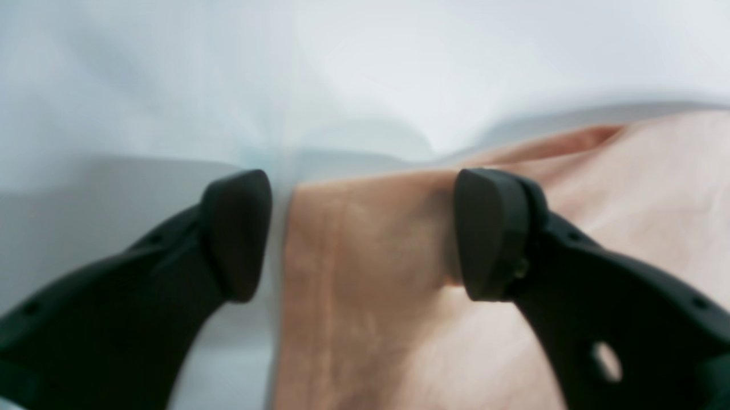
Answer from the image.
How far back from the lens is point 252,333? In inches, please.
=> 5.3 in
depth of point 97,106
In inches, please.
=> 4.8 in
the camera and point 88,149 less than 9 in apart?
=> yes
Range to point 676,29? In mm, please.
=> 139 mm
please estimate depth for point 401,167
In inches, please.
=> 5.3 in
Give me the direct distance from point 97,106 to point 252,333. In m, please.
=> 0.113 m
